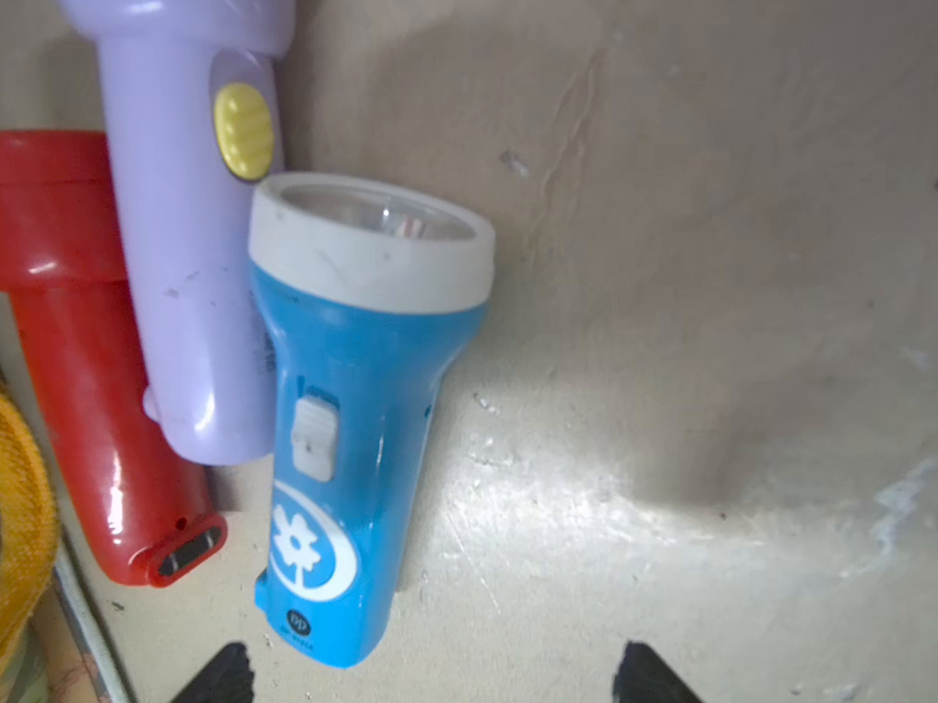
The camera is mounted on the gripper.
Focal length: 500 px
From the camera's view, to catch the stubby lilac plastic flashlight near (189,19) before it topples sideways into the red flashlight near (25,183), put the support on its right or left side?
(A) left (B) right

A

If a push sent the stubby lilac plastic flashlight near (189,19) sliding away from the red flashlight near (25,183), which direction would it head from the camera's viewpoint, right or left?
(A) left (B) right

B

